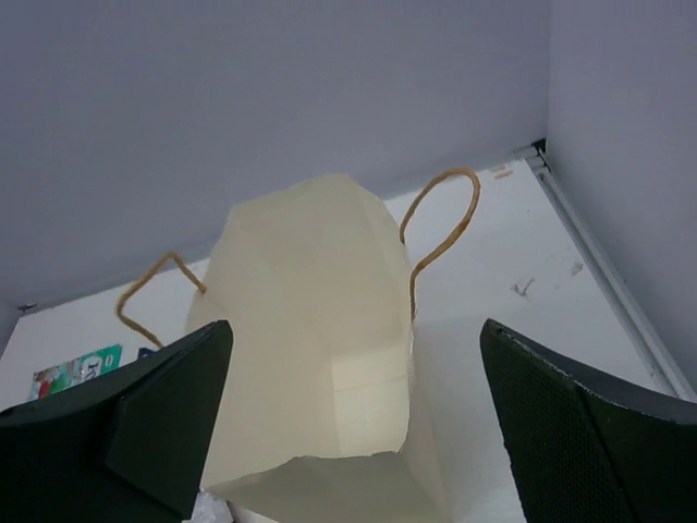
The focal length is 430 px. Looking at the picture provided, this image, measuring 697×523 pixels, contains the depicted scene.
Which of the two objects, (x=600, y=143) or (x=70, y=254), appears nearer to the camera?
(x=600, y=143)

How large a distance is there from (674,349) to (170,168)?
795 mm

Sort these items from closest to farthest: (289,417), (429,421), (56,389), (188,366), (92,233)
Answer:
(188,366), (289,417), (429,421), (56,389), (92,233)

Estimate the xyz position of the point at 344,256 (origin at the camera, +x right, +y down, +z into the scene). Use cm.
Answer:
(-1.4, -1.3, 48.4)

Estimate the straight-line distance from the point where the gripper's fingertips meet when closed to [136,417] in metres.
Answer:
0.078

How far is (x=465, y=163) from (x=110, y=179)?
2.079ft

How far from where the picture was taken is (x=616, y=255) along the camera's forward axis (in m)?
0.594

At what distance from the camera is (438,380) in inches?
22.40

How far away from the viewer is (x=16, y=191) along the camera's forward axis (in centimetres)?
73.2

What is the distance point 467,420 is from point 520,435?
452mm

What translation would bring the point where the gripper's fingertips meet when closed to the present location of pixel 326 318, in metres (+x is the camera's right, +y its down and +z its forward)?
(-0.041, 0.050, 0.431)

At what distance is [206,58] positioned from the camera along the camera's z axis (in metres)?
0.601

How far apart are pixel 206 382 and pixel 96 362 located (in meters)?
0.774

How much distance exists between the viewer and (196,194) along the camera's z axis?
0.783m

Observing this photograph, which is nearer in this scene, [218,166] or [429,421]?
[429,421]

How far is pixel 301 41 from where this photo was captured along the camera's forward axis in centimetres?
60.0

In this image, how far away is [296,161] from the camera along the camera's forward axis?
2.476ft

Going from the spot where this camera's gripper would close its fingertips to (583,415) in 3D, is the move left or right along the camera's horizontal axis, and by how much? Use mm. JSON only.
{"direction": "right", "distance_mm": 44}

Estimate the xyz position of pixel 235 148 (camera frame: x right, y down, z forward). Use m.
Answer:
(-0.205, -0.201, 0.720)

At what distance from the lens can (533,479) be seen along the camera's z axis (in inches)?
4.09

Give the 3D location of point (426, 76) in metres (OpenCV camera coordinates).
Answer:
(0.107, -0.297, 0.660)

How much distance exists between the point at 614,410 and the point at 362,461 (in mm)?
204

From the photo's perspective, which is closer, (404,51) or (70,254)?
(404,51)

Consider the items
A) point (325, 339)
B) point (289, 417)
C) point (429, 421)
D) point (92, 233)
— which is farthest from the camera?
point (92, 233)

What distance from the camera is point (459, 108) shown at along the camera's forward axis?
710 millimetres

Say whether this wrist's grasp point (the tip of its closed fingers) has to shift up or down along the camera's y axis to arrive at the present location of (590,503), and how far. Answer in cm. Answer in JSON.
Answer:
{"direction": "down", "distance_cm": 2.6}

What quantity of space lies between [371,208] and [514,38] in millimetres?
428
